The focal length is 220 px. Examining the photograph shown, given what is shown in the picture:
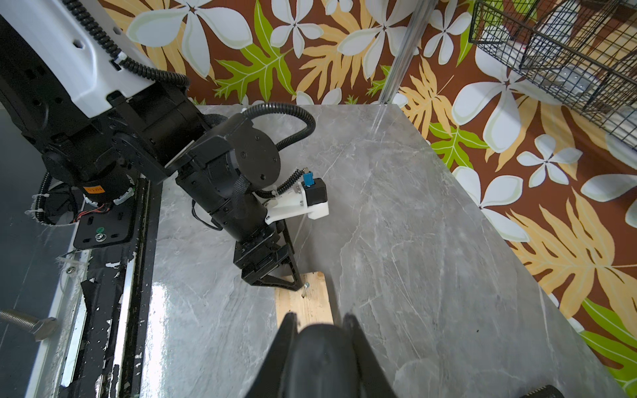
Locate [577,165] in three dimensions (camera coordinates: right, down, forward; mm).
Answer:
(476, -56, 408)

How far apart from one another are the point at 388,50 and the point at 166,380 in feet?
2.90

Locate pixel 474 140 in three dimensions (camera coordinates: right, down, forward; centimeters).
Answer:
(40.4, -14.0, 57.2)

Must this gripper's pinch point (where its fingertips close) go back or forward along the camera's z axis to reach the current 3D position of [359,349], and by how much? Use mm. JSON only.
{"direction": "back", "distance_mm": 23}

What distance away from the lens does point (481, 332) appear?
15.19 inches

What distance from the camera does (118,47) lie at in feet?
0.62

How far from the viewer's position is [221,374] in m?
0.29

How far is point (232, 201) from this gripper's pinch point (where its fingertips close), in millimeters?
184

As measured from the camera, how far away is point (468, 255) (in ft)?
1.55

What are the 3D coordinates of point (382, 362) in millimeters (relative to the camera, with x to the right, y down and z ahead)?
(97, 228, 333)

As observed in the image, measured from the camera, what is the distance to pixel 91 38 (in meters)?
0.18

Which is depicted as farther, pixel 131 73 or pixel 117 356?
pixel 117 356

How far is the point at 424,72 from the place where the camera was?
68.2 centimetres

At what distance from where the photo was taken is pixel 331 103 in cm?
79.1

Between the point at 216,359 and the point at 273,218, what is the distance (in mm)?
194

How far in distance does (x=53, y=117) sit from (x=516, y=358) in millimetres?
726

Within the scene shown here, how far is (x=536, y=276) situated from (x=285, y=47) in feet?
2.60

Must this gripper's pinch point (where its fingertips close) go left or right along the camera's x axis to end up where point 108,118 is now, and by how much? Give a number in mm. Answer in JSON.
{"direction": "left", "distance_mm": 189}

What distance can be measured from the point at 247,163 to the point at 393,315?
1.088 feet

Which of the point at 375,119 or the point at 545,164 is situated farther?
the point at 375,119

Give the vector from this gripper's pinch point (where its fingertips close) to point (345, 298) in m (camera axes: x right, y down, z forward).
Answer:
(0.047, 0.106, 0.281)

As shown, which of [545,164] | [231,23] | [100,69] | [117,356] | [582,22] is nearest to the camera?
[100,69]

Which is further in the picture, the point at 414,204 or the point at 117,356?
the point at 414,204

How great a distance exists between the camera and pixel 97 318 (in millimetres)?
303

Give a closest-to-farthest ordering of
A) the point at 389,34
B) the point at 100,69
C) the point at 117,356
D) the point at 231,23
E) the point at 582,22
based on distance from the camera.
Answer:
the point at 100,69, the point at 117,356, the point at 582,22, the point at 231,23, the point at 389,34

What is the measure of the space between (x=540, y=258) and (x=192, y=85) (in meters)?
0.92

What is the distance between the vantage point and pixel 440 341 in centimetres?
36.5
